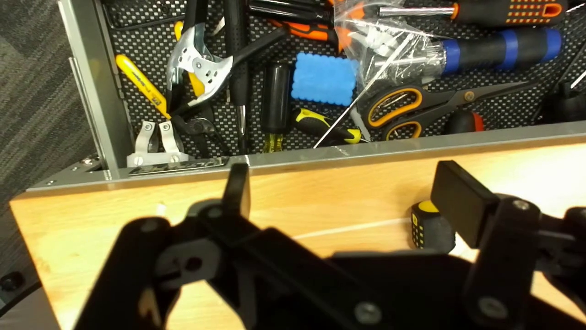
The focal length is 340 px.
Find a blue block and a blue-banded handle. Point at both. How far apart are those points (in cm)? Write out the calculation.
Blue block: pixel (324, 76), depth ~ 35.8 cm
Blue-banded handle: pixel (523, 47), depth ~ 34.8 cm
Offset in the image plane ~ 20.7 cm
Depth offset = 35.8 - 34.8 = 1.0 cm
Straight-line distance = sqrt(offset in the image plane**2 + depth offset**2) = sqrt(20.7**2 + 1.0**2) = 20.7 cm
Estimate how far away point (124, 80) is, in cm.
38.5
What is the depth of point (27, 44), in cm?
112.5
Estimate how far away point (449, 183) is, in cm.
14.6
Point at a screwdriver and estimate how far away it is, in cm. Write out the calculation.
Position in the image: (481, 16)
Edges: (378, 13), (564, 13)
Size in the image = 564 - 378 = 186 px
True size ~ 18.6 cm
Depth = focal length * true size / size in the image = 340 * 18.6 / 186 = 34.0 cm
